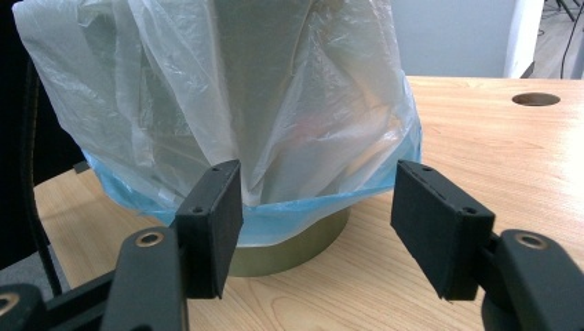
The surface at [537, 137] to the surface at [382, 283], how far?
About 10.0 inches.

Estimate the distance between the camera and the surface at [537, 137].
About 12.5 inches.

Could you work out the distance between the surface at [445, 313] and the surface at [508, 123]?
About 10.8 inches.

